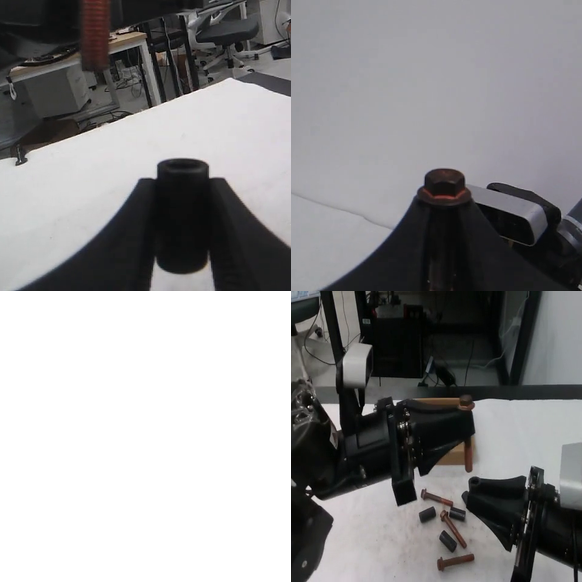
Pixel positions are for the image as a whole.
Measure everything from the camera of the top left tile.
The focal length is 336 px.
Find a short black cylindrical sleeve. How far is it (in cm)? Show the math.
Pixel: (182, 216)
Edge pixels: (183, 158), (183, 274)
Size in pixels = 274 − 158 = 116 px
Real size ≈ 3.5 cm
Distance = focal length × real size / size in pixels = 336 × 3.5 / 116 = 10.1 cm
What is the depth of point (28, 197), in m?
0.538
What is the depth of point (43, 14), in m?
0.141
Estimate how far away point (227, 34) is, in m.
2.495
